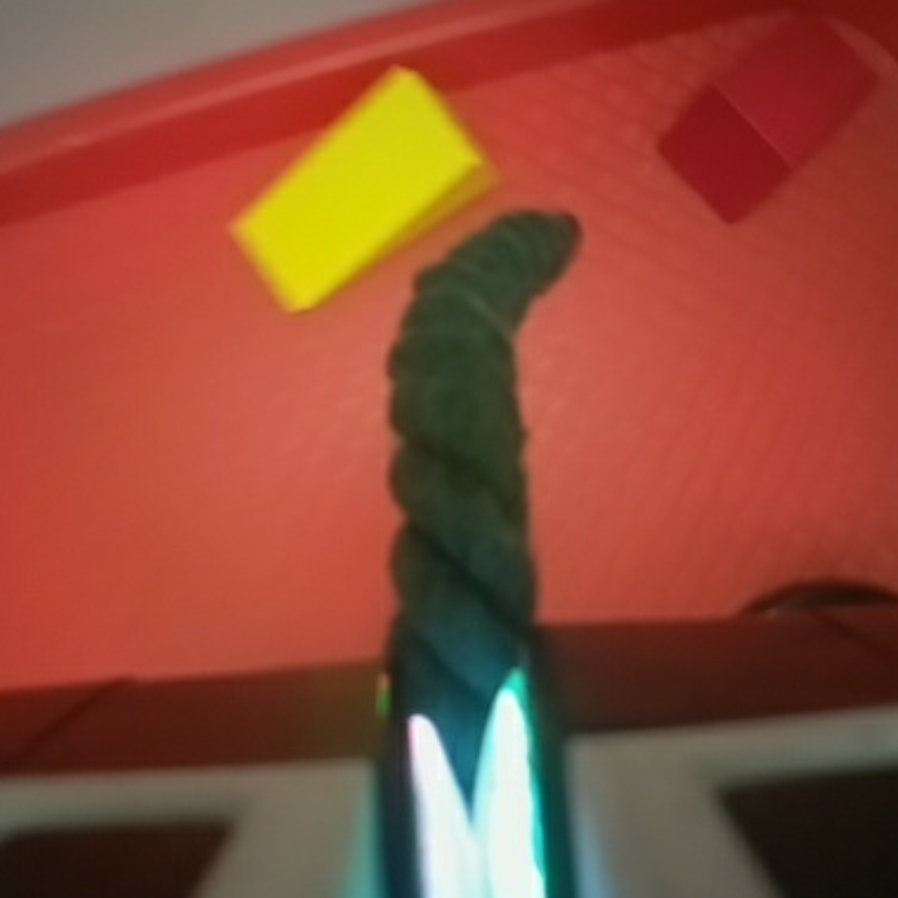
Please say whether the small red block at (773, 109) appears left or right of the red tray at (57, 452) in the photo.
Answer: right
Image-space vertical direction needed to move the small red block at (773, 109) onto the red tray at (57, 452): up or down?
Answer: down
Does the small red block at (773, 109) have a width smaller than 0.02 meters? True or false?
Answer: false
